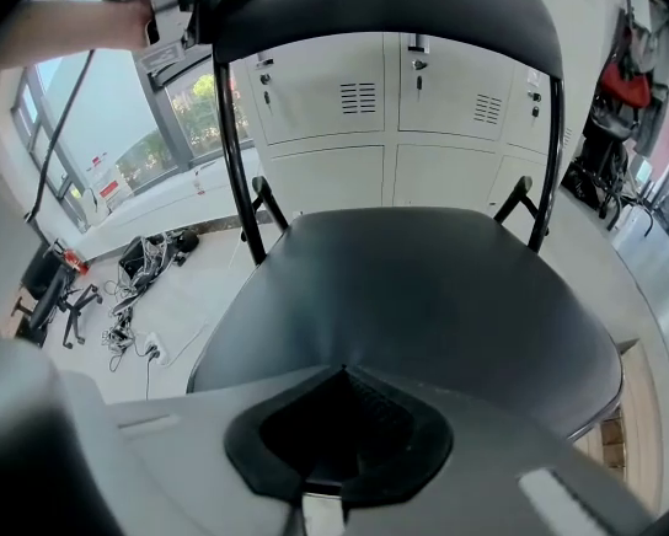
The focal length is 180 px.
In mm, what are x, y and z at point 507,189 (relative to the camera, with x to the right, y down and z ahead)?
(504, -237, 396)

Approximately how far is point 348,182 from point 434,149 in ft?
0.735

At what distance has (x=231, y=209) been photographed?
97.7 cm

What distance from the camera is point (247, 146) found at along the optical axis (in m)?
0.971

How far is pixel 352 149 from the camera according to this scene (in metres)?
0.380

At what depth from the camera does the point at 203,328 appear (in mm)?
645

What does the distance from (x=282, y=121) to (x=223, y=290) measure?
701mm

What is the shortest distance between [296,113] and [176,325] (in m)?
0.914

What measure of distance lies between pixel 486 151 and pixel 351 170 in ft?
1.153

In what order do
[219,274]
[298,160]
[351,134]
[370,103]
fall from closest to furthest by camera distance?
1. [370,103]
2. [351,134]
3. [298,160]
4. [219,274]

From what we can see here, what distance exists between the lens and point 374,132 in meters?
0.347

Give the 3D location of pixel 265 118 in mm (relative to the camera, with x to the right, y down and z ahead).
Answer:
(-152, -319, 326)

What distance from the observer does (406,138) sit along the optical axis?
34.9 cm

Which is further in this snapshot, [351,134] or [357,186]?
[357,186]

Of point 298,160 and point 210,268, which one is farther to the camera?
point 210,268

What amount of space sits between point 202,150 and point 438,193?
1.444 m

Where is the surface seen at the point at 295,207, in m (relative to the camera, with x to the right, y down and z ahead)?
(-0.108, -0.170, 0.501)

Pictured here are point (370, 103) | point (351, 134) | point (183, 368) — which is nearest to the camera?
point (370, 103)

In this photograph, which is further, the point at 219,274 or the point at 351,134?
the point at 219,274

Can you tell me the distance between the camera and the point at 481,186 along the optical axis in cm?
40.7

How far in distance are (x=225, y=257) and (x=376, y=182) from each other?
82.6 cm

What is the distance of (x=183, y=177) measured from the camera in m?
0.900

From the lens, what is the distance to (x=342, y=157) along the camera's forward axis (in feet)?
1.300
